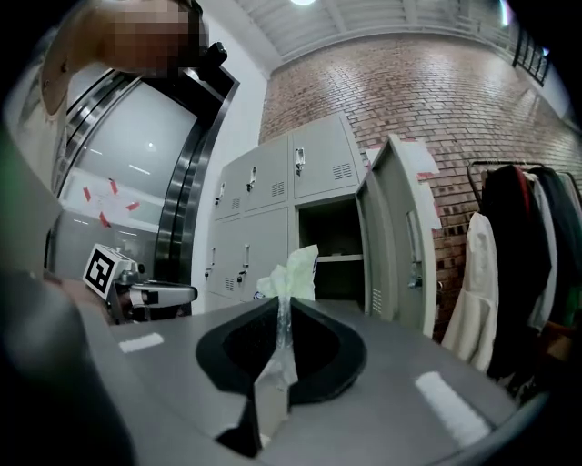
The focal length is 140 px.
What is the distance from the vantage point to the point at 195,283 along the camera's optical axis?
0.707m

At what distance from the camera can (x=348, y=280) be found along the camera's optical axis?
73.5cm

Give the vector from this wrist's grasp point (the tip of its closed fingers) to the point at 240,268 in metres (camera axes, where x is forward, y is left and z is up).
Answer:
(0.530, 0.240, -0.128)

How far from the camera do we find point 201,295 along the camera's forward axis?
2.366 ft

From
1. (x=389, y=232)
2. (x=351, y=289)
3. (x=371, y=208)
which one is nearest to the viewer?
(x=389, y=232)

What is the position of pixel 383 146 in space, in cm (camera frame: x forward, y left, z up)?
(23.9, -20.2, 18.8)

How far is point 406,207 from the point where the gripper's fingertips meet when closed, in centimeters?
25.7

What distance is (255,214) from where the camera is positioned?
2.165 feet

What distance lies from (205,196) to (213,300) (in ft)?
2.229

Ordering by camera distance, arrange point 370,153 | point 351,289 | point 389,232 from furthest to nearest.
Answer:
point 370,153 → point 351,289 → point 389,232

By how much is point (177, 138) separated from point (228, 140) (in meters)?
0.444

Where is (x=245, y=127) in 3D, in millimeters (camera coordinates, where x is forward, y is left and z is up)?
(1256, 505, 1141)

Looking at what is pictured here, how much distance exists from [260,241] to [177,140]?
1.134 metres

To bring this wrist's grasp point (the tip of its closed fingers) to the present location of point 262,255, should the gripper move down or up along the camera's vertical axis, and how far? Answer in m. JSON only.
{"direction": "down", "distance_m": 0.050}

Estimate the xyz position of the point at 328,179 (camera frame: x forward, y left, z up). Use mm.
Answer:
(511, -148, 205)

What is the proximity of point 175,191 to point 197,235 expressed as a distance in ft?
1.345

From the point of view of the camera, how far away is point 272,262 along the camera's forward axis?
0.557 metres

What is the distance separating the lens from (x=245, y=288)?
59.6cm

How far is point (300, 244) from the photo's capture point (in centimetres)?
56.4

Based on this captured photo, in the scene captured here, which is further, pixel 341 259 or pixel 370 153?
pixel 370 153

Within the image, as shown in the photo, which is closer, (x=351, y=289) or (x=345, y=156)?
(x=345, y=156)

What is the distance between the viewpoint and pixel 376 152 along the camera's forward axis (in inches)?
31.98

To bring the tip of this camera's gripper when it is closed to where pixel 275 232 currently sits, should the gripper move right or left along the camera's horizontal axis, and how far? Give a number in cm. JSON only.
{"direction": "left", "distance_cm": 5.8}

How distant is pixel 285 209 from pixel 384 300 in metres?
0.469

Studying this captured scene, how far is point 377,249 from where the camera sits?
33.4 cm

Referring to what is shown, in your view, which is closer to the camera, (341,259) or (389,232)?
(389,232)

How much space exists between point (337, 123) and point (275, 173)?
39.6 cm
